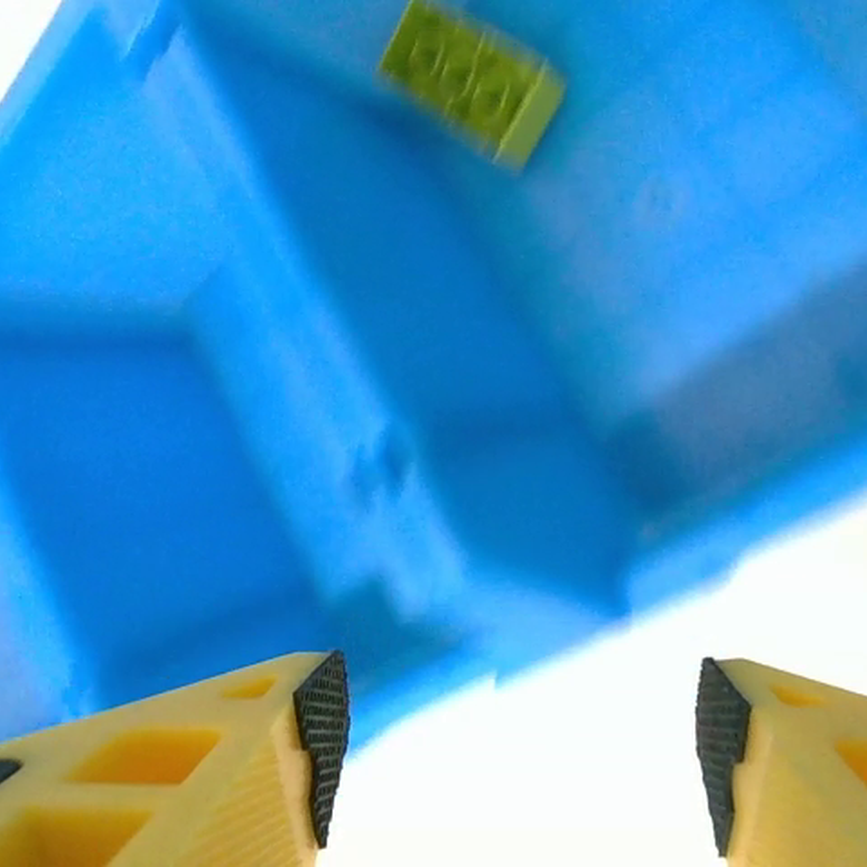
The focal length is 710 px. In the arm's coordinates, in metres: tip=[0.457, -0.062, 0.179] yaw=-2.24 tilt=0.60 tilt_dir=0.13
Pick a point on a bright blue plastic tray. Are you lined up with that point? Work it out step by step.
Bright blue plastic tray: pixel (483, 362)
Where the gripper would land if lowered straight down: (699, 534)
Offset right in the picture ≈ -0.066 m
Offset up in the picture ≈ 0.047 m
Picture right, in the arm's axes = (cos(yaw), sin(yaw)) = (cos(-2.24), sin(-2.24)) = (-0.620, -0.784)
Picture up, in the arm's axes = (-sin(yaw), cos(yaw)) = (0.784, -0.620)
Move = offset right × picture right + offset up × picture up = -0.066 × (-0.620, -0.784) + 0.047 × (0.784, -0.620) = (0.078, 0.023) m
New position = tip + move = (0.457, -0.062) + (0.078, 0.023) = (0.535, -0.039) m
Distance to move = √(0.078² + 0.023²) = 0.081 m
Lined up (within 0.02 m)? 0.081 ≥ 0.02, so no
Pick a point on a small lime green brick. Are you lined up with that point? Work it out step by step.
Small lime green brick: pixel (472, 82)
Where the gripper would land if lowered straight down: (699, 534)
Offset right in the picture ≈ -0.086 m
Offset up in the picture ≈ 0.146 m
Picture right, in the arm's axes = (cos(yaw), sin(yaw)) = (cos(-2.24), sin(-2.24)) = (-0.620, -0.784)
Picture up, in the arm's axes = (-sin(yaw), cos(yaw)) = (0.784, -0.620)
Move = offset right × picture right + offset up × picture up = -0.086 × (-0.620, -0.784) + 0.146 × (0.784, -0.620) = (0.168, -0.023) m
New position = tip + move = (0.457, -0.062) + (0.168, -0.023) = (0.625, -0.085) m
Distance to move = √(0.168² + (-0.023)²) = 0.170 m
Lined up (within 0.02 m)? 0.170 ≥ 0.02, so no
